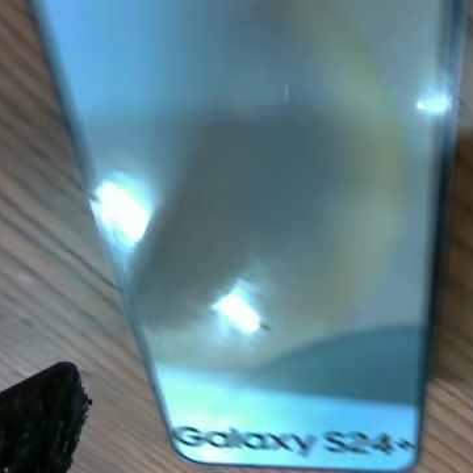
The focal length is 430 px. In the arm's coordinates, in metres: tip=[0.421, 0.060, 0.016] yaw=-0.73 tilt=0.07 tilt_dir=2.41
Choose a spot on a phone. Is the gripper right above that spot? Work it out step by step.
Phone: pixel (260, 109)
Spot straight below the gripper: (292, 350)
Gap right in the picture ≈ -0.005 m
Gap up in the picture ≈ 0.058 m
Picture right, in the arm's axes = (cos(yaw), sin(yaw)) = (cos(-0.73), sin(-0.73)) = (0.745, -0.667)
Picture up, in the arm's axes = (-sin(yaw), cos(yaw)) = (0.667, 0.745)
Move = gap right · picture right + gap up · picture up = -0.005 · (0.745, -0.667) + 0.058 · (0.667, 0.745) = (0.035, 0.047) m
Goal = tip + move = (0.421, 0.060) + (0.035, 0.047) = (0.456, 0.107) m
Distance to move = √(0.035² + 0.047²) = 0.059 m
Lined up (within 0.02 m)? 0.059 ≥ 0.02, so no
